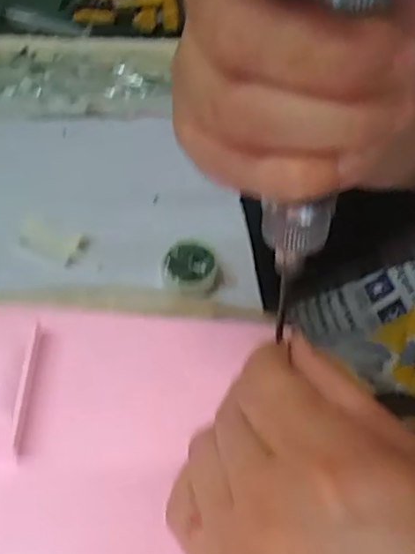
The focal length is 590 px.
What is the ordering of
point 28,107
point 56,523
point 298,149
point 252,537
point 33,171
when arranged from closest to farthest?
1. point 298,149
2. point 252,537
3. point 56,523
4. point 33,171
5. point 28,107

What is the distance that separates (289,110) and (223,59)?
0.84 inches

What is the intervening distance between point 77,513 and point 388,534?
0.384 ft

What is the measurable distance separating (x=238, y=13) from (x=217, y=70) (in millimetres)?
16

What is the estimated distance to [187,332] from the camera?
28.5 cm

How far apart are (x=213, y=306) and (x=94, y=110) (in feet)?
0.714

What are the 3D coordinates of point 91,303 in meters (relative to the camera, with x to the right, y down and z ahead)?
(-0.058, 0.013, 0.293)

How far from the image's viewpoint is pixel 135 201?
15.66 inches

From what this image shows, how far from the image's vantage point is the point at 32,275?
0.347 meters

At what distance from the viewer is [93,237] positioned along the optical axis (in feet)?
1.219

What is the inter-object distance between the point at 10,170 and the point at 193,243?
0.138 meters

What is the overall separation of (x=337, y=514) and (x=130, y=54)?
1.286 feet

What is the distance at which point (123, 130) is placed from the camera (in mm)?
432

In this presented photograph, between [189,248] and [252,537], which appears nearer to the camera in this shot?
[252,537]

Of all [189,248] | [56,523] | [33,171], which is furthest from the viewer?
[33,171]

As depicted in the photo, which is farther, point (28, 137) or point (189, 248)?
point (28, 137)

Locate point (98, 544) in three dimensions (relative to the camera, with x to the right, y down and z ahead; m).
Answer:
(-0.041, 0.099, 0.226)

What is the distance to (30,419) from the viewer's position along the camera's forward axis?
0.811 ft

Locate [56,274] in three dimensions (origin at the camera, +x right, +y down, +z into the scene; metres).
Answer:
(-0.091, -0.001, 0.350)

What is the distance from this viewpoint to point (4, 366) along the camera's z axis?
0.791ft

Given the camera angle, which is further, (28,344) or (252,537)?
(28,344)

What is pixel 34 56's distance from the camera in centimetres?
45.2

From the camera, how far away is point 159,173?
41.2 centimetres
